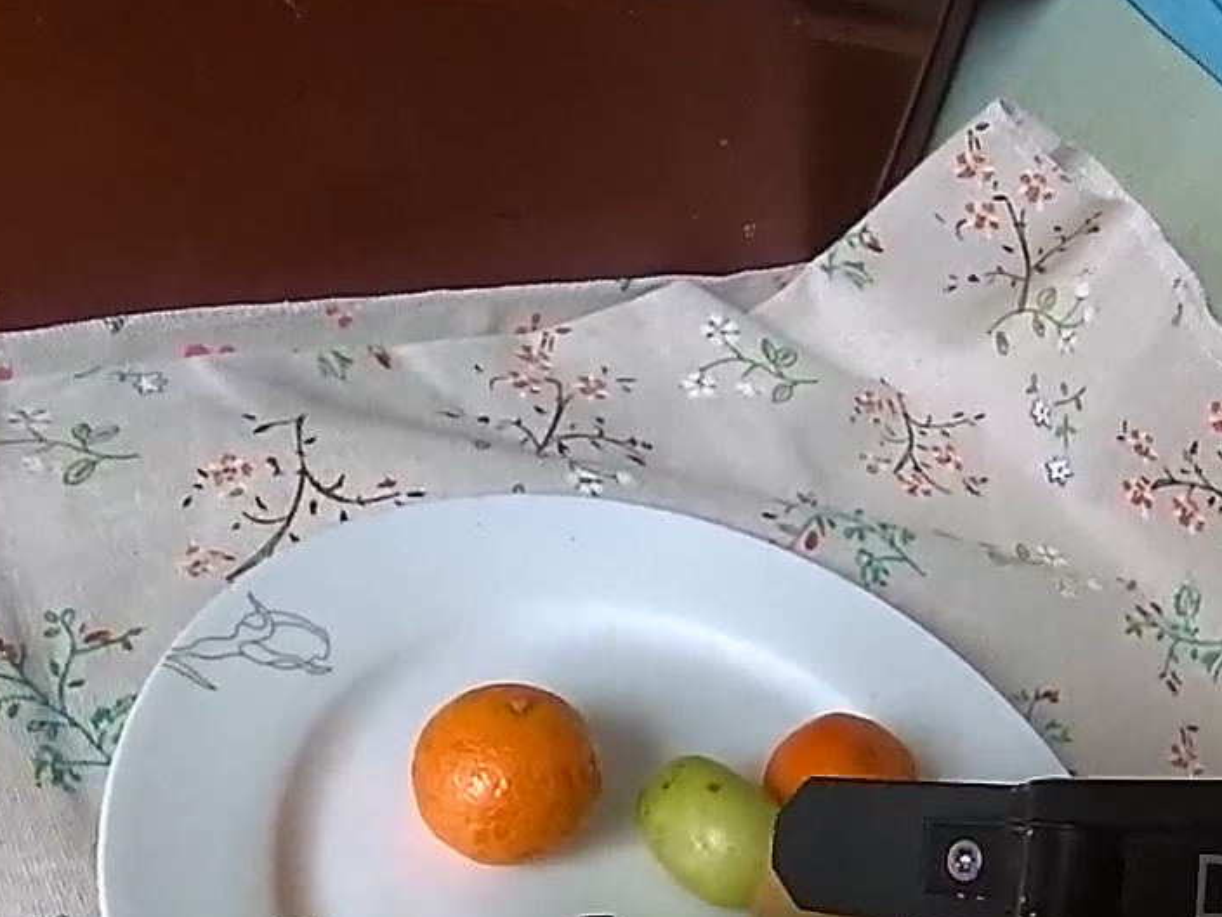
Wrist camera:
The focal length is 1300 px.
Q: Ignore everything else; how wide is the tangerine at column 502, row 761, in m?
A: Approximately 0.033 m.
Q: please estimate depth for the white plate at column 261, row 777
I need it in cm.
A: The depth is 22.9 cm.
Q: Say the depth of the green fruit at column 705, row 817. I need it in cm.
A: Approximately 22.8 cm.
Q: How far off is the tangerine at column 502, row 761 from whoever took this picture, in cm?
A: It's about 22.0 cm away.
